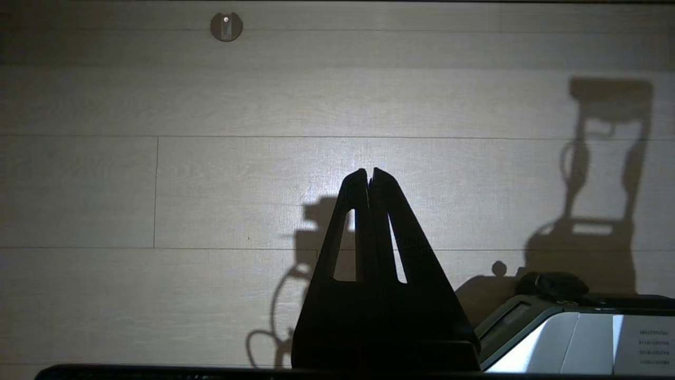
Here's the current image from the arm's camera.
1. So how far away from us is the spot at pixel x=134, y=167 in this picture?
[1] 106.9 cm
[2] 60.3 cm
2
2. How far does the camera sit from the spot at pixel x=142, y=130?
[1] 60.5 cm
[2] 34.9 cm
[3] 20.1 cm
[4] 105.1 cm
1
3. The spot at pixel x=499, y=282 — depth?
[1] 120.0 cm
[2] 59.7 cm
2
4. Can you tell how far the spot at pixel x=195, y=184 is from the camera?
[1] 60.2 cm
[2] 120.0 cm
1
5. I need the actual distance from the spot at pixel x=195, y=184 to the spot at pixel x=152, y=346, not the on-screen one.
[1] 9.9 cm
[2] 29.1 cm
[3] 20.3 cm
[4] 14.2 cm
2
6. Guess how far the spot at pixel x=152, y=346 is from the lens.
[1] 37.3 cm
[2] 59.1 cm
2
